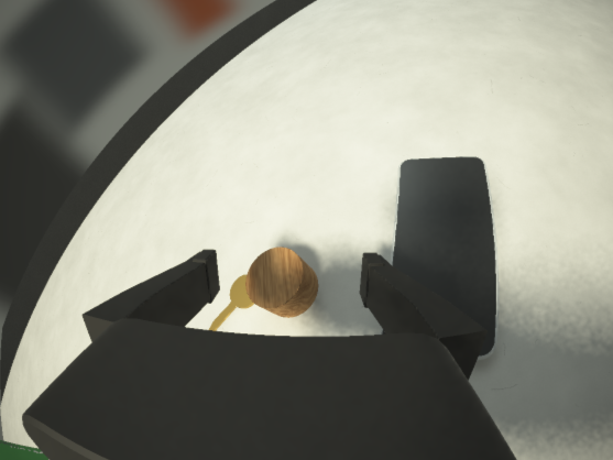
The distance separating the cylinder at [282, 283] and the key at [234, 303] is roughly 5.8 cm.
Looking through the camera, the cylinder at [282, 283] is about 16.9 cm away.
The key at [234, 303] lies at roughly 20.5 cm from the camera.
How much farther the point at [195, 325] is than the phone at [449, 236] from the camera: 5.6 cm.
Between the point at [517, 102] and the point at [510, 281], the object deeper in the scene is the point at [517, 102].
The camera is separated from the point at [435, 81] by 24.0 cm.
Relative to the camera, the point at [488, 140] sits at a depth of 18.4 cm.
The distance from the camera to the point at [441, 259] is 15.3 cm.
